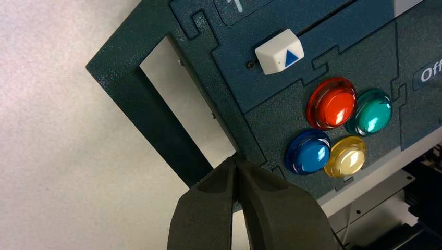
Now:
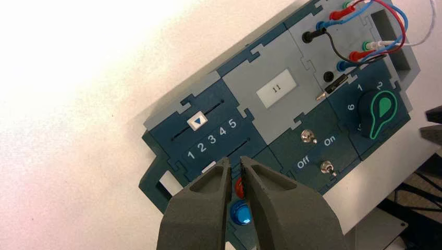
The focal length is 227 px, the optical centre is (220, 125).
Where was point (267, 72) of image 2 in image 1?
out of view
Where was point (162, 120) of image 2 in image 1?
out of view
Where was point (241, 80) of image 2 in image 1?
out of view
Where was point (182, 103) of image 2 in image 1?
out of view
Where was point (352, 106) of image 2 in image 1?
out of view
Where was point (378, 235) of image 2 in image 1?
[380, 185]
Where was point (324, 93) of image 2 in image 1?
out of view
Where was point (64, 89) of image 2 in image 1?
out of view
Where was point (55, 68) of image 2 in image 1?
out of view
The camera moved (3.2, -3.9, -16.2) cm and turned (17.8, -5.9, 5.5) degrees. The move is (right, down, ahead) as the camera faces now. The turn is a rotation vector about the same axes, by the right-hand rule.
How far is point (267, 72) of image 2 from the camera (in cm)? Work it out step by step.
In image 1: out of view, so can't triangulate
Depth by eye ≈ 27.0 cm
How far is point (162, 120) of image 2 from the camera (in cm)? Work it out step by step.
In image 1: out of view, so can't triangulate
Depth by eye ≈ 24.8 cm
